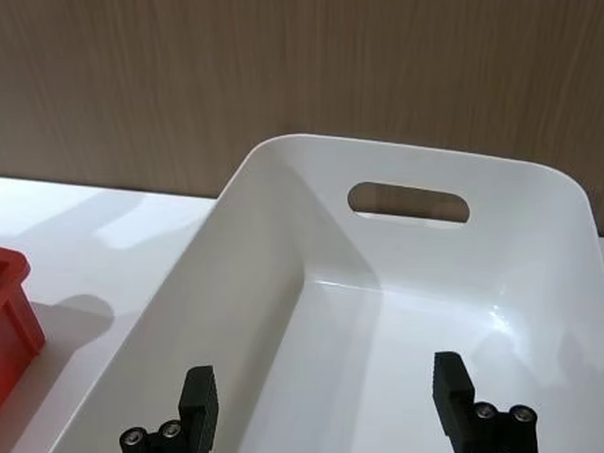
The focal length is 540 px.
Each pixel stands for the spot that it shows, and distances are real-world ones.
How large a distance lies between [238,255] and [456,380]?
0.623 ft

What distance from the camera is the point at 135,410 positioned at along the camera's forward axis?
0.750ft

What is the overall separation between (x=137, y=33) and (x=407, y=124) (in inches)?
8.53

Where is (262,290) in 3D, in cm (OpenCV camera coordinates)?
(-2.6, 4.3, 36.2)

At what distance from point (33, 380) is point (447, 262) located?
284mm

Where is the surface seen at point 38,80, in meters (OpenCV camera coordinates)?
(-0.221, -0.123, 0.446)

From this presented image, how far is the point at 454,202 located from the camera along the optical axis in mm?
442

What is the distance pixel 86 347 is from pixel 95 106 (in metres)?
0.205

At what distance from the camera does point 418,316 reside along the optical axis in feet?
1.224

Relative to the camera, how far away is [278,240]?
37.4 cm

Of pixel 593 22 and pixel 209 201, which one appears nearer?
pixel 593 22

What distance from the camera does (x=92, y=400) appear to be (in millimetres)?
203

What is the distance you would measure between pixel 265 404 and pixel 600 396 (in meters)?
0.187

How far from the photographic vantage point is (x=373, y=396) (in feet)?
1.083

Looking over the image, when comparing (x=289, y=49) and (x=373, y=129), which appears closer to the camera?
(x=289, y=49)

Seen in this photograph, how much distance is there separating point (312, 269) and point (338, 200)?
0.219 feet

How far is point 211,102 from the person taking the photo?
42.8cm

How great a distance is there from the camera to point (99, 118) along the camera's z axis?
1.506ft

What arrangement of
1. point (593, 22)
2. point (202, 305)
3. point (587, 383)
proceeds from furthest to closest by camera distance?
point (593, 22), point (202, 305), point (587, 383)

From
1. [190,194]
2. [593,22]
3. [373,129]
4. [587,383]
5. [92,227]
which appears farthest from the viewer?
[190,194]

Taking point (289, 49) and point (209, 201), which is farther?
point (209, 201)

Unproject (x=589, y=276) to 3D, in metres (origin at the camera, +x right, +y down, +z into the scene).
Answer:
(0.139, 0.024, 0.255)

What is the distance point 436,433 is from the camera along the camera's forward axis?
311mm
